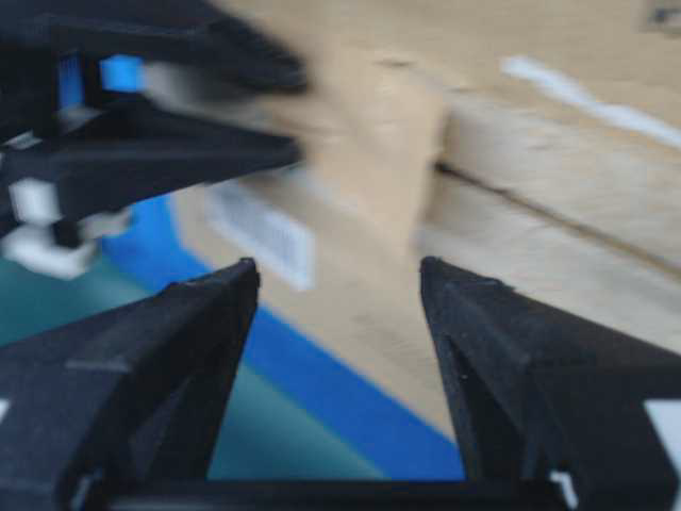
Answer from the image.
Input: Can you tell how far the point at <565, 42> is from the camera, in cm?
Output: 11.4 centimeters
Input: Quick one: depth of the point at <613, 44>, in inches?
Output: 4.3 inches
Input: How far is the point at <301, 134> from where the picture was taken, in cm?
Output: 18.5 centimeters
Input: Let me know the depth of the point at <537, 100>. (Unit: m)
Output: 0.125 meters
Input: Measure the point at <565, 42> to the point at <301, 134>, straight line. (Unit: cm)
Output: 8.6 centimeters
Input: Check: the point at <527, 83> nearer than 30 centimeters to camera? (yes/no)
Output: Yes
